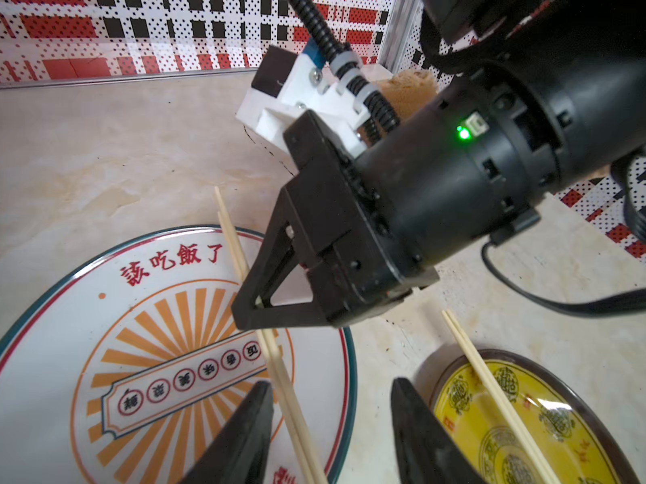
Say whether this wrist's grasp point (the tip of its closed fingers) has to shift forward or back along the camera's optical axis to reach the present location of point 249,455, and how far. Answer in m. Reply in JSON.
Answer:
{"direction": "back", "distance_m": 0.022}

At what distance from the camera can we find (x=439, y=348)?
0.732 feet

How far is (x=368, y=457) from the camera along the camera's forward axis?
6.82 inches

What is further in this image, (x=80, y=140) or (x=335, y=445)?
(x=80, y=140)

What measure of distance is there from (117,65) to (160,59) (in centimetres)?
5.8

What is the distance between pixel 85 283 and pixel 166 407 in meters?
0.094

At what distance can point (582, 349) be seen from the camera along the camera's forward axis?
0.251m

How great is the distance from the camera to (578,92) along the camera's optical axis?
7.5 cm

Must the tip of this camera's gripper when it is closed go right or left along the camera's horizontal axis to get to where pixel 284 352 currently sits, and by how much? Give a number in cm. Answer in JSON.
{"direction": "left", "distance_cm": 3.0}

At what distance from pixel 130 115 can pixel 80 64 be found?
0.145 meters

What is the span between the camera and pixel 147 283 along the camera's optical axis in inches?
7.96

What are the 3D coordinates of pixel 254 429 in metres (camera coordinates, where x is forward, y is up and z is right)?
(0.076, -0.049, -0.019)

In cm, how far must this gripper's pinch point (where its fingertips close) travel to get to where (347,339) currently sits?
9.7

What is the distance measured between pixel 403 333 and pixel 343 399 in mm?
81

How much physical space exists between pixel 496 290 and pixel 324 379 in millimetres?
200

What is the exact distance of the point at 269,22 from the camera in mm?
461

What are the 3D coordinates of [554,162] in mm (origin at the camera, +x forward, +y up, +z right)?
(81, 23, 71)

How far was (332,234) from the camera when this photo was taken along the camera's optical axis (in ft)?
0.288

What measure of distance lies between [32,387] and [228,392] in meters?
0.102

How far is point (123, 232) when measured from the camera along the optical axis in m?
0.233

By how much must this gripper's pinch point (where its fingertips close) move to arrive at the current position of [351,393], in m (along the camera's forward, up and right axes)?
(0.075, -0.039, 0.015)

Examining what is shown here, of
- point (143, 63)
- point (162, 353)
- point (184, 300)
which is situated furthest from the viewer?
point (143, 63)

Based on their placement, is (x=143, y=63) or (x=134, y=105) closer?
(x=134, y=105)

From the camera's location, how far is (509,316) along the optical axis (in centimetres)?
25.7

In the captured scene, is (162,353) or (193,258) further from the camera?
(193,258)

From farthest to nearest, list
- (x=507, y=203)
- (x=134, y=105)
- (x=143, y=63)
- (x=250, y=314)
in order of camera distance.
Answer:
(x=143, y=63) > (x=134, y=105) > (x=250, y=314) > (x=507, y=203)

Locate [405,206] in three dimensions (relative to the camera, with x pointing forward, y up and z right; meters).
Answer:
(0.093, 0.012, 0.028)
